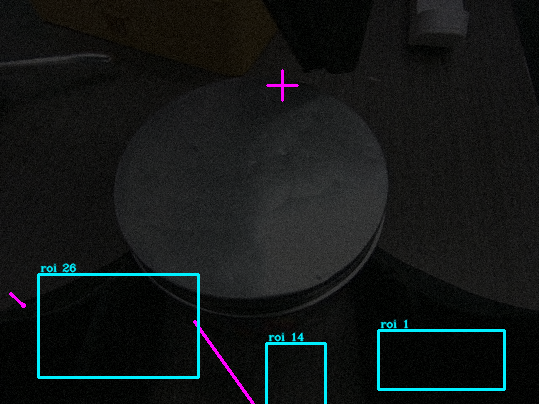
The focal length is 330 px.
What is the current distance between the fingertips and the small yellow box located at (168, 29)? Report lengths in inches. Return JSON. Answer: {"value_in": 6.1}
